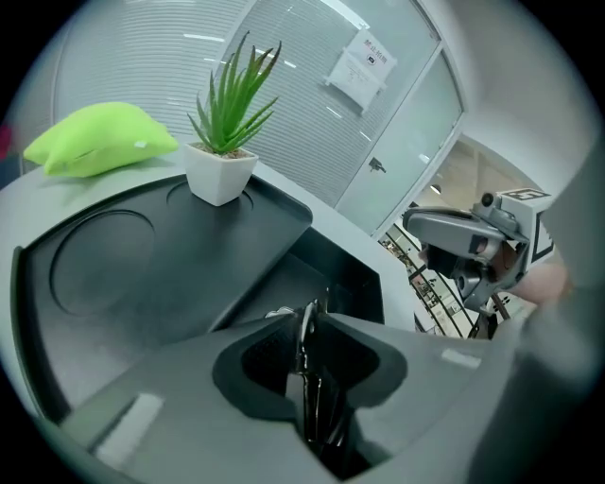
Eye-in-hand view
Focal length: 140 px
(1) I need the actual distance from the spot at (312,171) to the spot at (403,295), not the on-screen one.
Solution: 87.5 centimeters
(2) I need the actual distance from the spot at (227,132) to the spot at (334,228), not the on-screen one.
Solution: 29.1 centimeters
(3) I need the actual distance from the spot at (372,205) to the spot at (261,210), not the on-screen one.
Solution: 147.9 centimeters
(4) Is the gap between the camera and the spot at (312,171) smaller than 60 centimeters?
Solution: no
